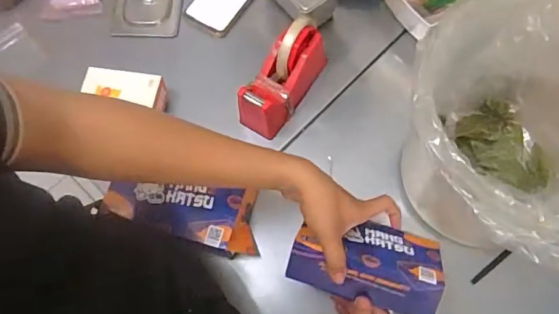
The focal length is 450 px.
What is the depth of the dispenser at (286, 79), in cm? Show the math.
Edges: (318, 29), (245, 127)
True size ≈ 17.9 cm
Size in pixels = √((318 − 245)² + (127 − 29)²) = 122 px
Depth = focal length × true size ÷ size in pixels = 450 × 17.9 ÷ 122 = 66.0 cm
